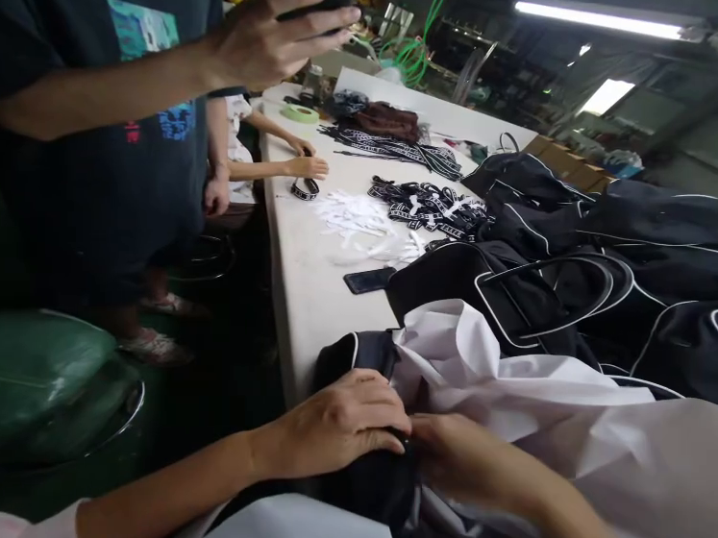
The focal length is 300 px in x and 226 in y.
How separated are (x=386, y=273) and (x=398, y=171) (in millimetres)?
776

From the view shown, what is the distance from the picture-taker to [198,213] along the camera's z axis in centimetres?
78.2

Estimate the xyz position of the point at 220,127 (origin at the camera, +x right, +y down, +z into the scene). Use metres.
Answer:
(-0.322, -0.436, 0.688)

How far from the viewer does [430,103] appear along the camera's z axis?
72.45 inches

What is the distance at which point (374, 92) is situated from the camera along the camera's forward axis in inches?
63.73

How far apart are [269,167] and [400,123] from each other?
103.9cm

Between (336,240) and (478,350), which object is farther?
(336,240)

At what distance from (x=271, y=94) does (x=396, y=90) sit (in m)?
0.728

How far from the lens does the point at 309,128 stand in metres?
1.455

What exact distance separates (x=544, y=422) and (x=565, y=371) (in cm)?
7.8

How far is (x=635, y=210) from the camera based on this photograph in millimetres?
627

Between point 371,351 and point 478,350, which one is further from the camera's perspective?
point 371,351

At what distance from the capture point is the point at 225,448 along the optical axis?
277mm

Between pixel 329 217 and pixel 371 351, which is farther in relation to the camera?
pixel 329 217

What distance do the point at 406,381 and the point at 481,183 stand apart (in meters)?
1.456

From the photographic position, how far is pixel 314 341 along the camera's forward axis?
64.4 centimetres

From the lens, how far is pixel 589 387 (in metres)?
0.301

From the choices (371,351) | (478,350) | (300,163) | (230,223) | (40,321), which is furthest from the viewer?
(230,223)

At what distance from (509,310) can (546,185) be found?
1041 millimetres

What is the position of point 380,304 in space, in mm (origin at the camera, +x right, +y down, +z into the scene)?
(55, 116, 767)

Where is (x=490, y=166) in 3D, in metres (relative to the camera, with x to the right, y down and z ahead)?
(0.666, -0.686, 1.413)

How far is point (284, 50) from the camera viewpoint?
0.918 ft

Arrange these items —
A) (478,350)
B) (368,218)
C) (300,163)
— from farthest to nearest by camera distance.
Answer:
(368,218)
(300,163)
(478,350)
